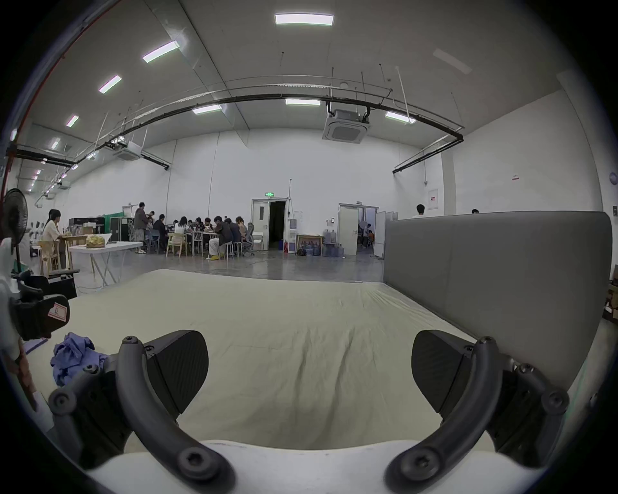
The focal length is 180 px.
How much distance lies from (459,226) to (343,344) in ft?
2.299

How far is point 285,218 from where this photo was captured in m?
7.296

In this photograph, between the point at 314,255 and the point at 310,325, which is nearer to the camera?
the point at 310,325

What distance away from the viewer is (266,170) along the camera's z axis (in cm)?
711.2

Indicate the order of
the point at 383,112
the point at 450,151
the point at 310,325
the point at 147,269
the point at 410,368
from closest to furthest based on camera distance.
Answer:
the point at 410,368 < the point at 310,325 < the point at 147,269 < the point at 383,112 < the point at 450,151

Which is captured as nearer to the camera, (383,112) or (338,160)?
(383,112)

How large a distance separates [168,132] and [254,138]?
4.325 meters

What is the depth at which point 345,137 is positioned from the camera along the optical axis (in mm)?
3999

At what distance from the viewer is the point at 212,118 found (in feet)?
18.194

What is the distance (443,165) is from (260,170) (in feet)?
25.896

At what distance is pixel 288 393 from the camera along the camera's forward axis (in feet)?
1.142

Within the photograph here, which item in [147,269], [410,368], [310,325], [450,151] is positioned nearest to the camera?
[410,368]

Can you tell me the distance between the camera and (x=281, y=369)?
0.437 m

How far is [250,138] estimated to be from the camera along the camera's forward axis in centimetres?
690.6

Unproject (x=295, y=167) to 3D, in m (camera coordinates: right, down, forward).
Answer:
(-0.562, -3.352, 7.172)

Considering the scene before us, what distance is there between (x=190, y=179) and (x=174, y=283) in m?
8.052

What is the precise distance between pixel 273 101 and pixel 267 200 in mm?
3925

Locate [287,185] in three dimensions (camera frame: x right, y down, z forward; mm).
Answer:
(-858, -2549, 7231)

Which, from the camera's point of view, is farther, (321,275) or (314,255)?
(314,255)

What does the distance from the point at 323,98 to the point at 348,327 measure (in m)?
4.194

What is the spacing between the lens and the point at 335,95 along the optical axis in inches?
170.24

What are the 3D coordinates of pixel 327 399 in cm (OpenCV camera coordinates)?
(4.5, 35.6, 33.1)

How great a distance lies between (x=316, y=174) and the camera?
7.247m
